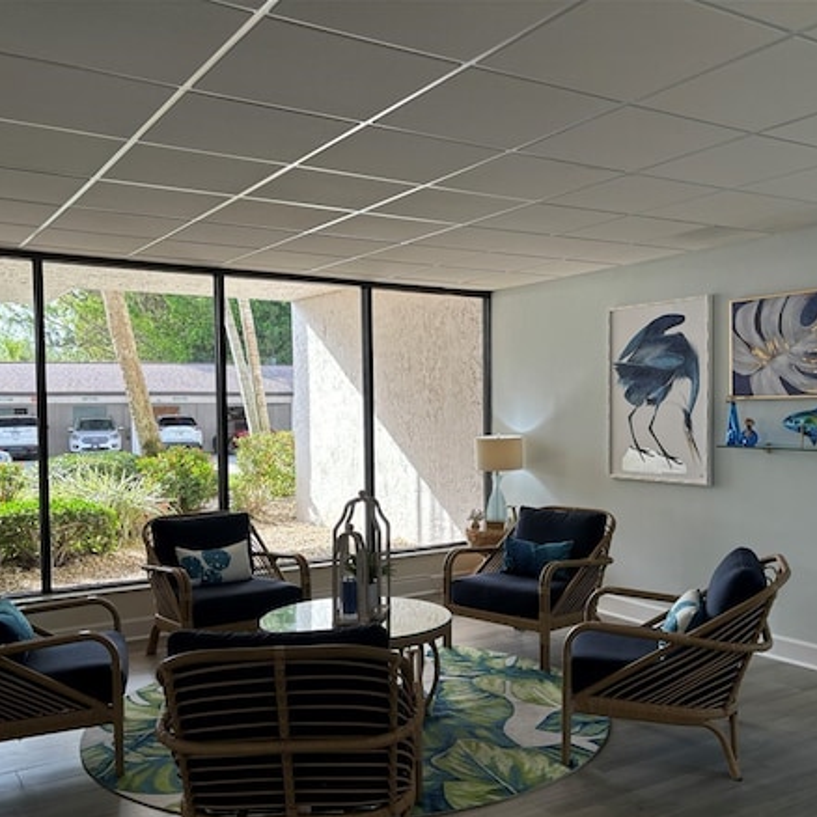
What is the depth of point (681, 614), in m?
3.773
